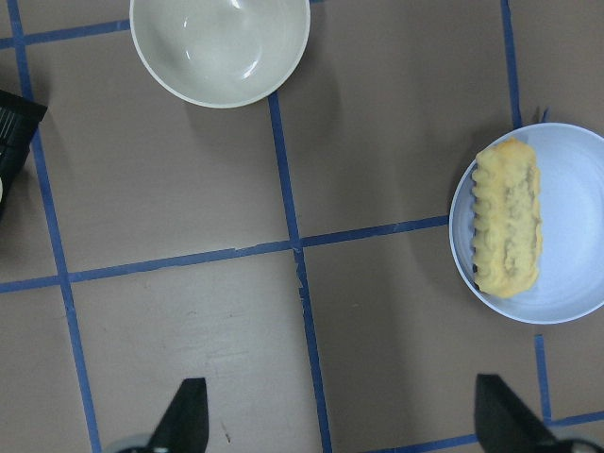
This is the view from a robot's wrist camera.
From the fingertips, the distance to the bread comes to 0.303 metres.
